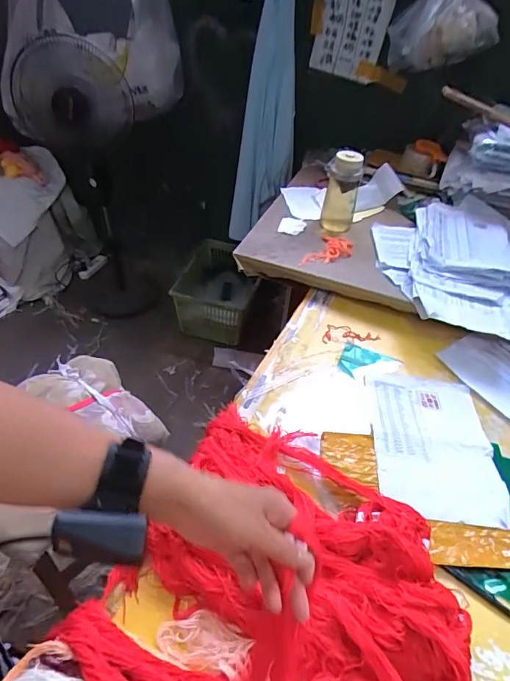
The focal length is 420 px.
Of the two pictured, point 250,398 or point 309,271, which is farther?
point 309,271

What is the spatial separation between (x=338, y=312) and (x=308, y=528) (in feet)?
2.011

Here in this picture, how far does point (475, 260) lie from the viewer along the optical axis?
3.209 feet

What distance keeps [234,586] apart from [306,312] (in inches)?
22.69

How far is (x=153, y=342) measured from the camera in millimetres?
1697

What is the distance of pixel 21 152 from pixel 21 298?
58.2 cm

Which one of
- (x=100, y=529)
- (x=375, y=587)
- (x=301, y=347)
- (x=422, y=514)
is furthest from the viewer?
(x=301, y=347)

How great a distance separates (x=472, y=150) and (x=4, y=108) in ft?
4.824

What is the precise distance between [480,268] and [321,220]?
1.342ft

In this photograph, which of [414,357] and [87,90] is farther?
[87,90]

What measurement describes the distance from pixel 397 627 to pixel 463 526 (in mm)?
207

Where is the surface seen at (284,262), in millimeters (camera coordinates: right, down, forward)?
(66, -177, 964)

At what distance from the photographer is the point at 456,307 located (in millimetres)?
892

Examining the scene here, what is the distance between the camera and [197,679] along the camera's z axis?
0.440m

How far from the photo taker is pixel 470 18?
114.3cm

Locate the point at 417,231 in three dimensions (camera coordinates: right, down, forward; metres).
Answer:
(0.423, -0.283, 1.096)

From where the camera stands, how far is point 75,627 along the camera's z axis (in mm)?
477

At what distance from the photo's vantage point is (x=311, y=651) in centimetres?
46.3

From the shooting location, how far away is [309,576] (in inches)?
14.32

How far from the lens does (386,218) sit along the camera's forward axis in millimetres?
1166

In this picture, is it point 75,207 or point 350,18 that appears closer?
point 350,18

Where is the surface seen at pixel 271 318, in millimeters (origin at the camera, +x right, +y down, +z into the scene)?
(70, -91, 1775)

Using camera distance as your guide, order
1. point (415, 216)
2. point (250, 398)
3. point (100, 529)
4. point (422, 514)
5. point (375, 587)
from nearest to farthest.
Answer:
point (100, 529) < point (375, 587) < point (422, 514) < point (250, 398) < point (415, 216)
